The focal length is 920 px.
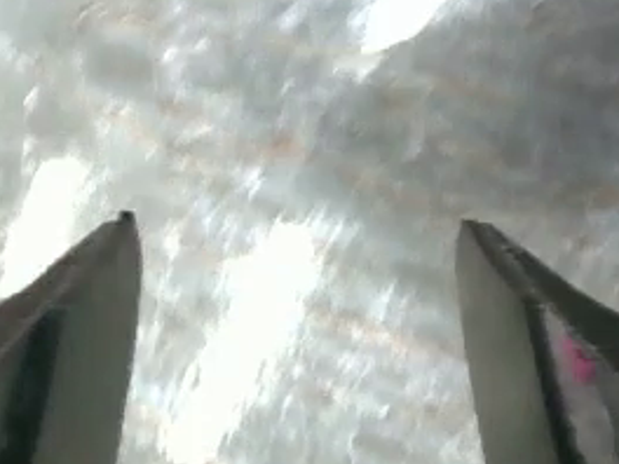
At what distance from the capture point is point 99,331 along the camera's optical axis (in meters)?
0.121

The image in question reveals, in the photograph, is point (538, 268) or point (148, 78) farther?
point (148, 78)

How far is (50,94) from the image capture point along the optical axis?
0.673 ft

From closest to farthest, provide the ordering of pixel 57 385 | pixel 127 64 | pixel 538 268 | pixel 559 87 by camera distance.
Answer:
pixel 57 385 < pixel 538 268 < pixel 559 87 < pixel 127 64

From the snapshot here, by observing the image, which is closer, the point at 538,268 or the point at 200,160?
the point at 538,268

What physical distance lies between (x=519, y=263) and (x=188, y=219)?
0.309 ft

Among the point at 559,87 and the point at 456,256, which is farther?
the point at 456,256

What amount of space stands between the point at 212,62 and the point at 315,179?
3.1 centimetres

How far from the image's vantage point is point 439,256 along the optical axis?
0.172 meters

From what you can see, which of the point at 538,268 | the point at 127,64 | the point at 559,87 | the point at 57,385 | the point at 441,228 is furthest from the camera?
the point at 127,64

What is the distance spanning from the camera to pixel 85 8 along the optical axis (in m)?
0.189

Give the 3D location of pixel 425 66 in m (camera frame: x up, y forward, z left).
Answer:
(0.029, 0.156, -0.020)

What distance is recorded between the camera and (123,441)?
247 mm

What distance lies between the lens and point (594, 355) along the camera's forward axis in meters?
0.093

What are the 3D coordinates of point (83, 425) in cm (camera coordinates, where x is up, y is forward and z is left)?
(-2.3, 11.4, 2.7)

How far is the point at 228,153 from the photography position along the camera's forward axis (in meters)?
0.186

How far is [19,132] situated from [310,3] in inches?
3.51

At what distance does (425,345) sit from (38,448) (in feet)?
0.330

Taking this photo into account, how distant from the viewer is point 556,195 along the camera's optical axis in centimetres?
15.5

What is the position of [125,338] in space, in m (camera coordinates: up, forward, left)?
(-0.016, 0.140, 0.027)

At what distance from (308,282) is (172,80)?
0.050 meters

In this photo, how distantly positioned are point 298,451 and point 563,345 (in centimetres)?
12.8

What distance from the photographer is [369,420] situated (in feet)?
0.654
